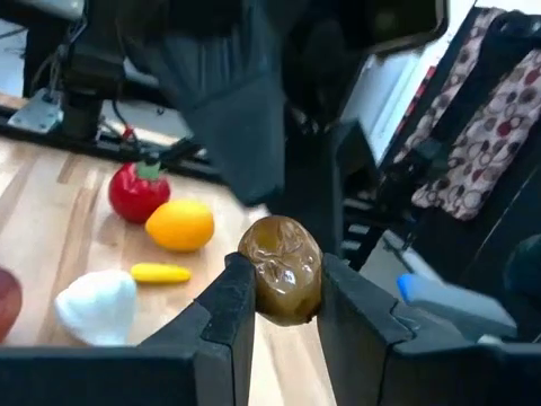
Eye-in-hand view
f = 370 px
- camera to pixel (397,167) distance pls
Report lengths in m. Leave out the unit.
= 0.739
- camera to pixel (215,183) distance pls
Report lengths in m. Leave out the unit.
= 0.612
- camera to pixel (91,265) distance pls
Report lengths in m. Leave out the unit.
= 0.341
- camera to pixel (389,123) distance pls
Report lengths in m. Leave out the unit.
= 3.804
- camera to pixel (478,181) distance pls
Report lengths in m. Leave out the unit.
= 2.365
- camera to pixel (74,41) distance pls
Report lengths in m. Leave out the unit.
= 0.442
